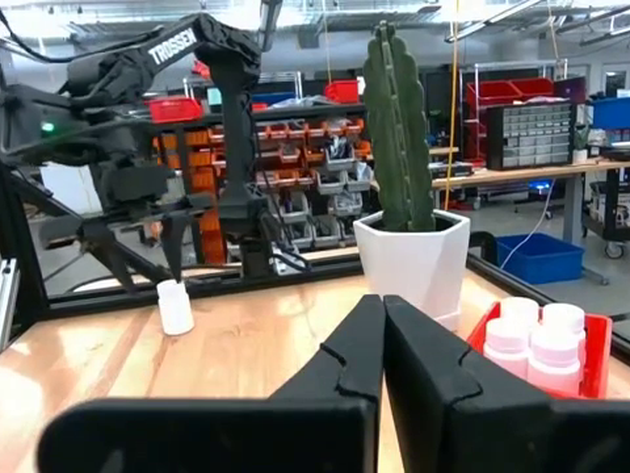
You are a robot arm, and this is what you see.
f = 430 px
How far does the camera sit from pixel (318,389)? About 6.0 centimetres.
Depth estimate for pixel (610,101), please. Looks like 261.8 centimetres.
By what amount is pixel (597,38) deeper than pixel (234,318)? 393.9 centimetres, approximately.
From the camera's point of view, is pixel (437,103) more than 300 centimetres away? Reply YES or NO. YES
